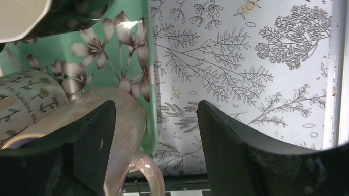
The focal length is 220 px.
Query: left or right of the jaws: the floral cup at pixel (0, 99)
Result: Left.
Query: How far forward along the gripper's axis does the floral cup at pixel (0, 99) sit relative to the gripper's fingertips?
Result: Approximately 18 mm.
